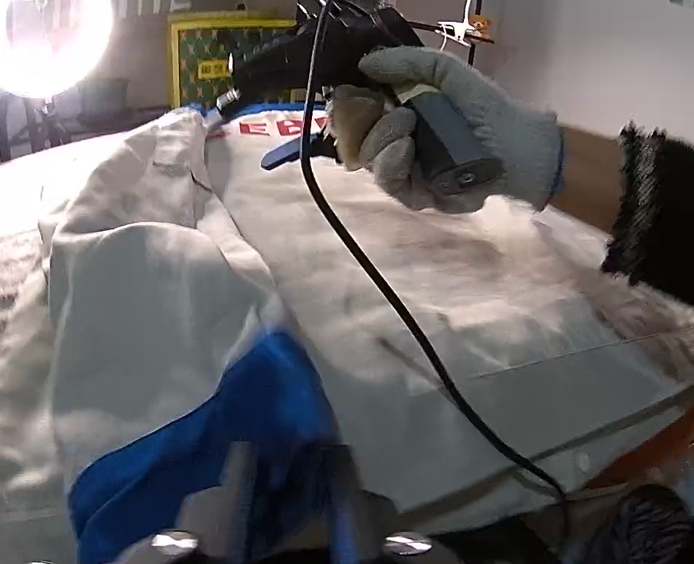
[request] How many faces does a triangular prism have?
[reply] A triangular prism has five faces.
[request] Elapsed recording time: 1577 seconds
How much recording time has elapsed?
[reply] The elapsed recording time is 1577 seconds.
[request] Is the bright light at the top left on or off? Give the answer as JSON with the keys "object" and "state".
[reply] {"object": "light", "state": "on"}
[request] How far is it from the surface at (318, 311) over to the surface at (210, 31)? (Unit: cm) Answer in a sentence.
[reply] The distance separating the surface at (318, 311) and the surface at (210, 31) is roughly 103.9 centimeters.
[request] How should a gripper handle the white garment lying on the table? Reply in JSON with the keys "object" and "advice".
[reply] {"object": "white garment", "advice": "Pinch the fabric gently at an edge and move it slowly so it doesn't bunch up or snag."}
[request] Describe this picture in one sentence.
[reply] A gloved hand holds a dark corded tool over a white garment with blue trim, with a bright light shining in the background.
